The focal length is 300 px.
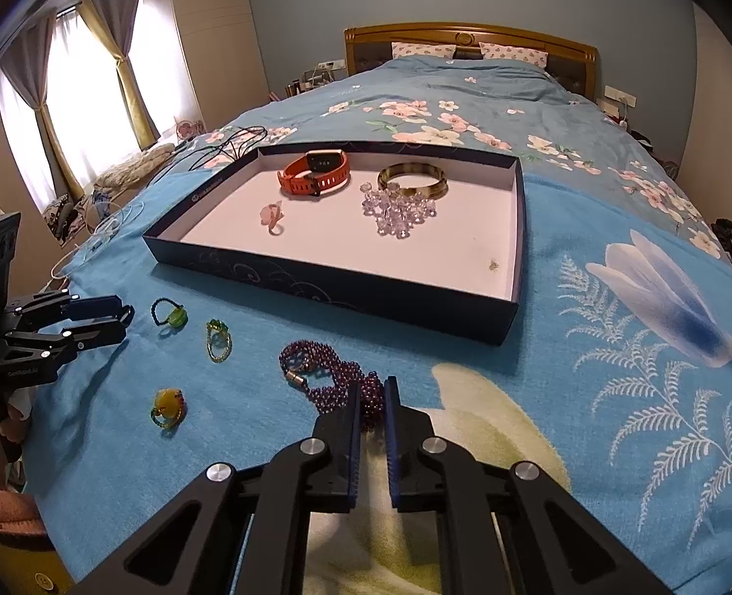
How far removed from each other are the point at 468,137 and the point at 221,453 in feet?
2.019

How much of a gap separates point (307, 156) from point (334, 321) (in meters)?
0.210

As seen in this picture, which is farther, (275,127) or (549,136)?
(275,127)

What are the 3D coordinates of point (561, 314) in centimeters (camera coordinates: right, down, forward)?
(11.2, 0.8, 14.7)

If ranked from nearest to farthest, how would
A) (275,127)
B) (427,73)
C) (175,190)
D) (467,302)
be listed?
(467,302)
(175,190)
(275,127)
(427,73)

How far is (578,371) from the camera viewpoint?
12.1cm

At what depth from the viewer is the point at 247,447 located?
119 millimetres

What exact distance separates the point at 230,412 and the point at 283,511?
0.094 metres

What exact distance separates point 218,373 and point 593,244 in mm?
273

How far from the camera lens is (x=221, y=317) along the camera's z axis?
0.177m

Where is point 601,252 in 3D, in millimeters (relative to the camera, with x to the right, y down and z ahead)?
(177, -37, 174)

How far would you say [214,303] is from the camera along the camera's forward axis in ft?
0.612

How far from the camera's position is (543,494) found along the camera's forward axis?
52 mm

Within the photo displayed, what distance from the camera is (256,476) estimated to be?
2.76 inches

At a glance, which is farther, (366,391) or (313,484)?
(366,391)

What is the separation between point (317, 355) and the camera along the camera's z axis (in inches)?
5.75

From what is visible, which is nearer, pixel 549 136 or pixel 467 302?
pixel 467 302

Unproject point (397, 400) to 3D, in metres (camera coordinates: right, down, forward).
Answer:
(0.011, 0.036, 0.101)

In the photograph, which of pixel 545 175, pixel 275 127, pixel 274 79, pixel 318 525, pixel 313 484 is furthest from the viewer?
pixel 274 79

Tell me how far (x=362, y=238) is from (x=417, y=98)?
76.5cm

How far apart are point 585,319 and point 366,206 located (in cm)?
18.1

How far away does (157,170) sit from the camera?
1668 mm

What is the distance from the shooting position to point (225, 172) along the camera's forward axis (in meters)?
0.295
